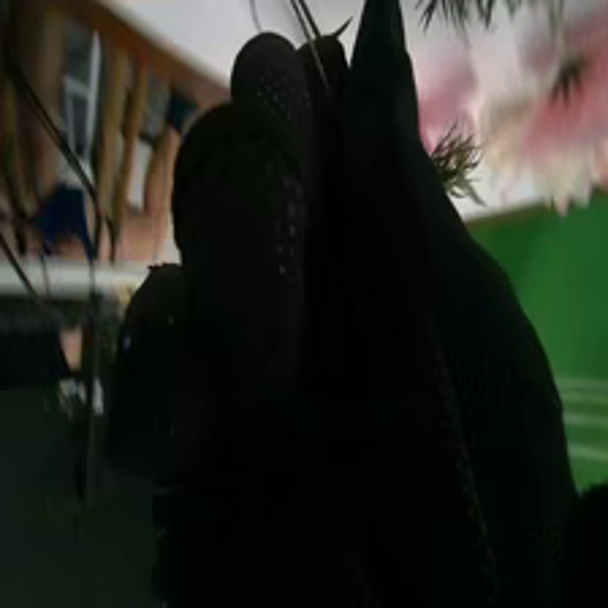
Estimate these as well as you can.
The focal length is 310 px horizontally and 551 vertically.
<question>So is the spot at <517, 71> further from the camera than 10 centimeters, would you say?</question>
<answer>Yes</answer>
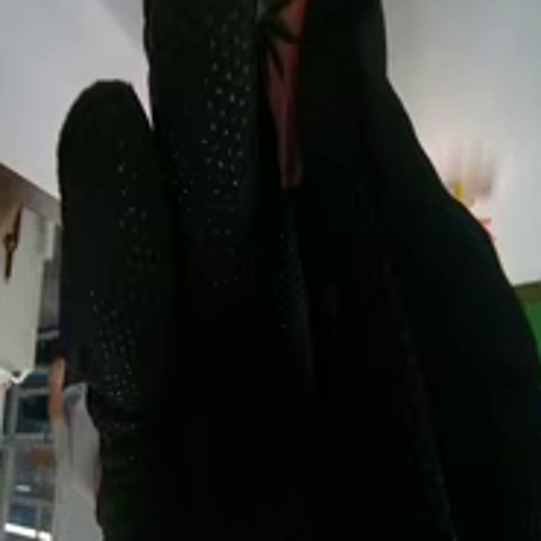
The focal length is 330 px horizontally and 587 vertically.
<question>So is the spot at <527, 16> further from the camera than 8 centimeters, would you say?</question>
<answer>Yes</answer>
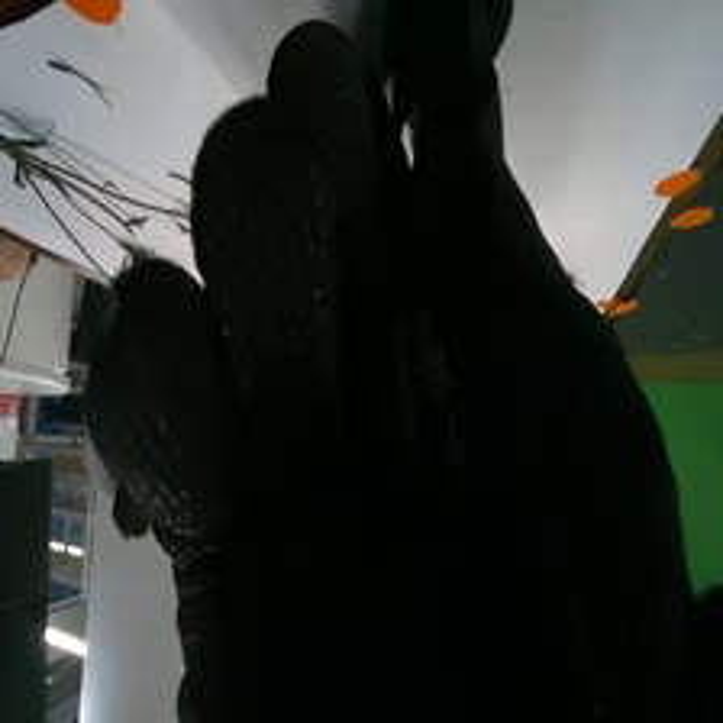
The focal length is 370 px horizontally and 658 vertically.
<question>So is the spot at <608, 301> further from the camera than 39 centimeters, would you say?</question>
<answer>No</answer>
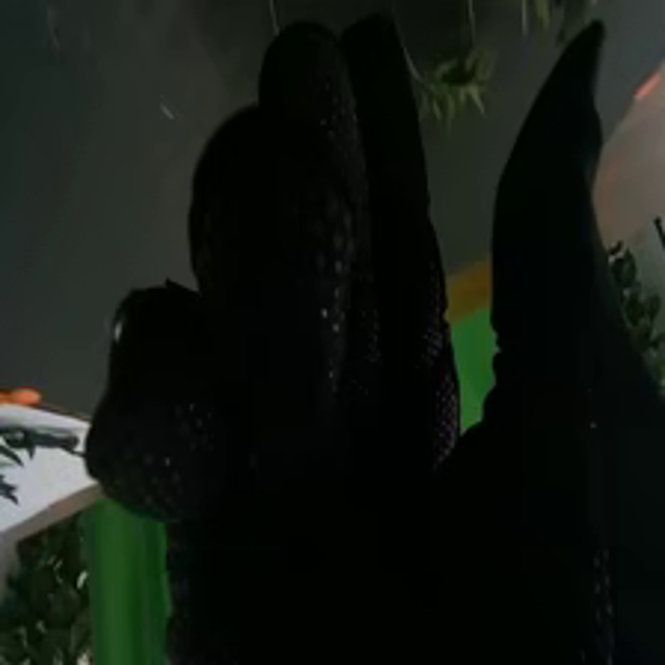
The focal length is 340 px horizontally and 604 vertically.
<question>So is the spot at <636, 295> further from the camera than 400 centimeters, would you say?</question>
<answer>No</answer>
